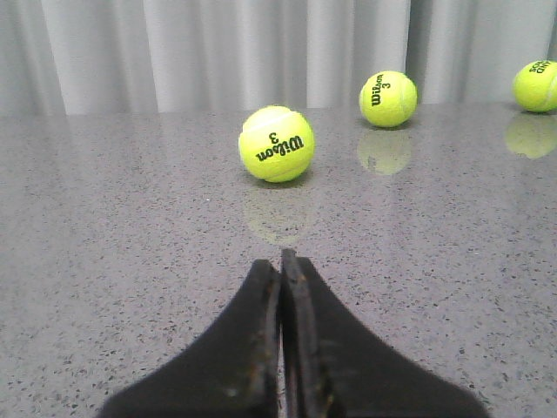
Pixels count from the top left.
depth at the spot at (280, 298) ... 4.5 in
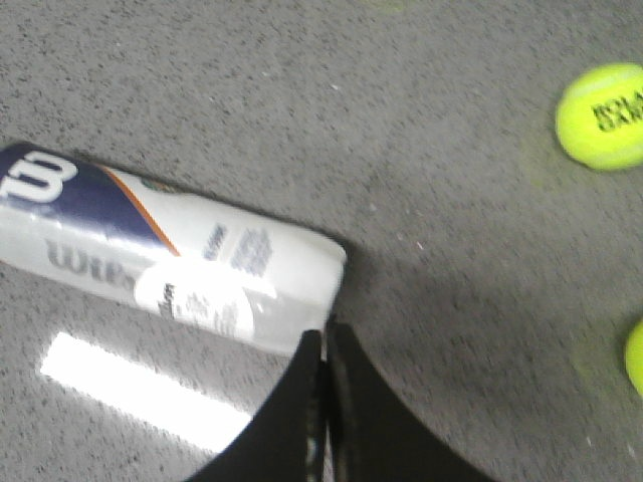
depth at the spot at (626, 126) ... 11.9 in
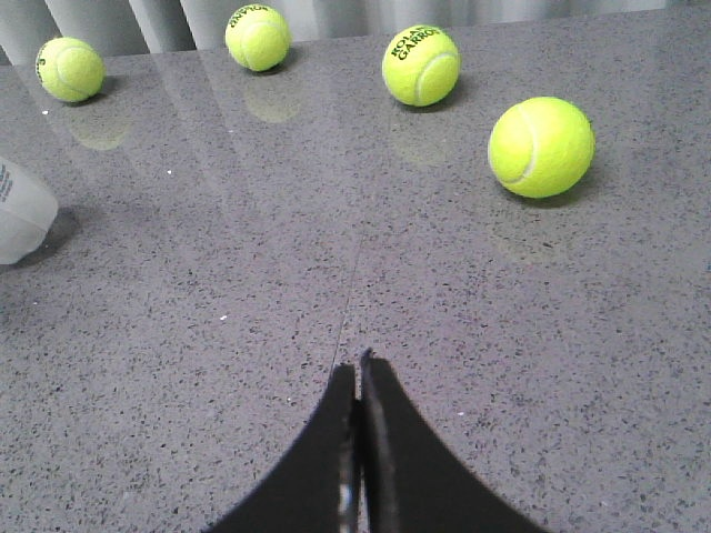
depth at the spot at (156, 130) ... 21.6 in
